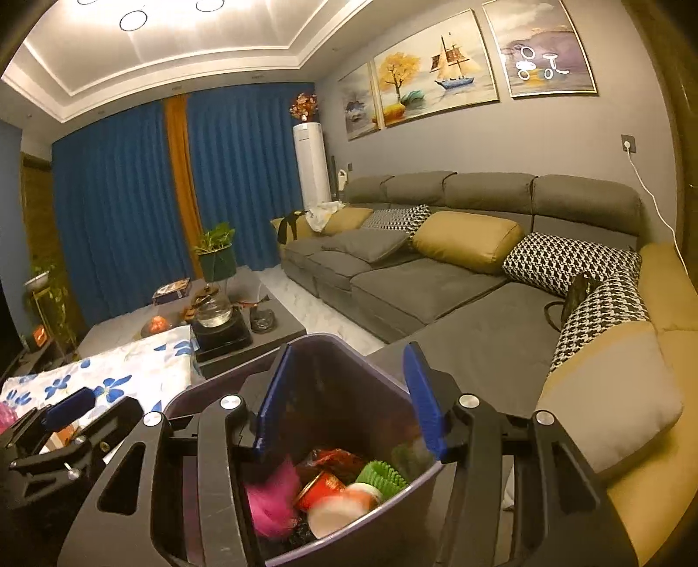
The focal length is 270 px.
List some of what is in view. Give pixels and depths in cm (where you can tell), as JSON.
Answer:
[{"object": "grey corner sofa", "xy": [436, 279], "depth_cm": 128.6}, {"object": "bin", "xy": [318, 336], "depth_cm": 32.2}, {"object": "blurred cup", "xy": [340, 506], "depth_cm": 22.5}, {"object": "pink bag", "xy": [270, 496]}]

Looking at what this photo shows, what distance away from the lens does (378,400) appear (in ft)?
0.819

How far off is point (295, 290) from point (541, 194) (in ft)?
6.947

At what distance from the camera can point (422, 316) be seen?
1061 mm

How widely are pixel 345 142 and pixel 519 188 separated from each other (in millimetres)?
2244

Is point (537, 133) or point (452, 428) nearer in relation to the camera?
point (452, 428)

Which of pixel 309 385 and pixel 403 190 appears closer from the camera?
pixel 309 385

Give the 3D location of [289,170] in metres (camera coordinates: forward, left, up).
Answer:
(3.184, 0.736, 1.471)

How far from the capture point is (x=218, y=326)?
2.877 ft

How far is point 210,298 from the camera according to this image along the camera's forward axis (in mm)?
838

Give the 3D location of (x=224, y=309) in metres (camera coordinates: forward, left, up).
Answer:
(0.883, 0.431, -0.085)

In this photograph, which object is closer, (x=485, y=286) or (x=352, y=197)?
(x=485, y=286)

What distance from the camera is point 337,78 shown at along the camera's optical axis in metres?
2.541

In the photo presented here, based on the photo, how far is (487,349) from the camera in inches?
27.94

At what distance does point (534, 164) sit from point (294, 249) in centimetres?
196.7

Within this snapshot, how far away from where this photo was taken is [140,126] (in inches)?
80.85

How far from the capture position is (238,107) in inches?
103.05

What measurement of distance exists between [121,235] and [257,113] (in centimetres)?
224.1
